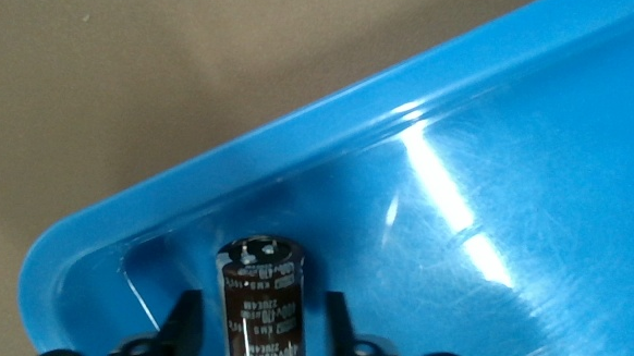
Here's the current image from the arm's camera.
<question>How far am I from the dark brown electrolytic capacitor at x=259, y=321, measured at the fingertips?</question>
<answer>3.2 cm</answer>
